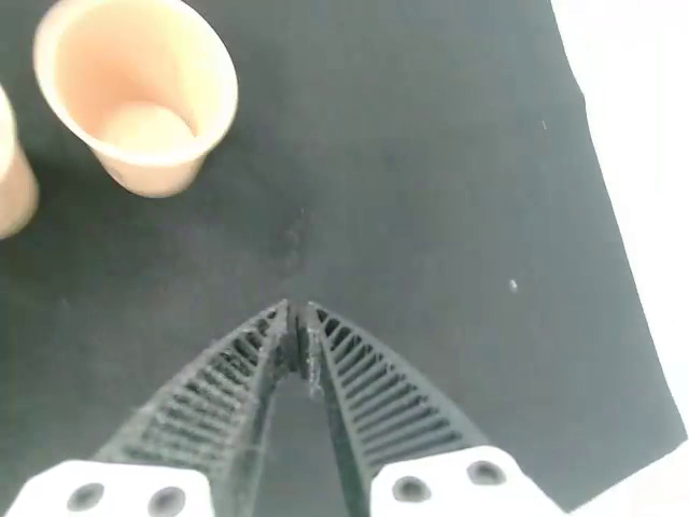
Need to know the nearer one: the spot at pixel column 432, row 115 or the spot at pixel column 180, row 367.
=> spot at pixel column 180, row 367
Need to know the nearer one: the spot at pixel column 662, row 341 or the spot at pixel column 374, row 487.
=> spot at pixel column 374, row 487
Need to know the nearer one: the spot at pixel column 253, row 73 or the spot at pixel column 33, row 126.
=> spot at pixel column 33, row 126
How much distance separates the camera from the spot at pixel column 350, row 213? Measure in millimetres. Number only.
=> 318
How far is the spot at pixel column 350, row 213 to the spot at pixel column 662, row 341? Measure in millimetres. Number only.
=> 278
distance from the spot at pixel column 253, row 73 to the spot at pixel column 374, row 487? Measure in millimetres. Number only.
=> 282
